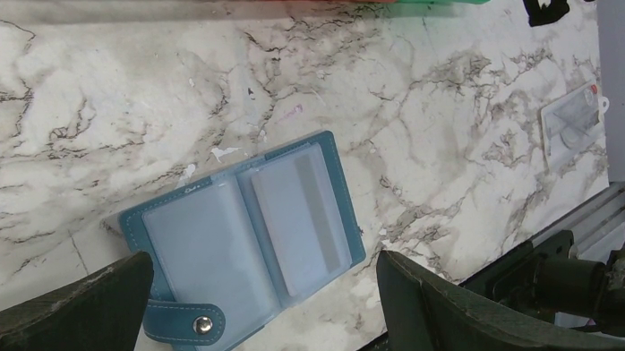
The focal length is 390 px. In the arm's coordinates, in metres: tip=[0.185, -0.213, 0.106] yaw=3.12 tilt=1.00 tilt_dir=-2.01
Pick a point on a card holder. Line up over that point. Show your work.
Card holder: pixel (197, 251)
Where the gripper would land: (191, 244)
Gap right in the picture ~ 0.004 m
Gap up in the picture ~ -0.004 m
Picture right, in the arm's axes = (cos(yaw), sin(yaw)) = (cos(3.12), sin(3.12)) = (-1.000, 0.022)
Picture up, in the arm's axes = (-sin(yaw), cos(yaw)) = (-0.022, -1.000)
Move = gap right * picture right + gap up * picture up = 0.004 * (-1.000, 0.022) + (-0.004) * (-0.022, -1.000) = (-0.004, 0.004) m
Goal = tip + move = (0.185, -0.213) + (-0.004, 0.004) = (0.181, -0.209) m
Length of the move = sqrt((-0.004)**2 + 0.004**2) = 0.006 m
Lined up before the move (within 0.02 m)? 0.006 < 0.02, so yes
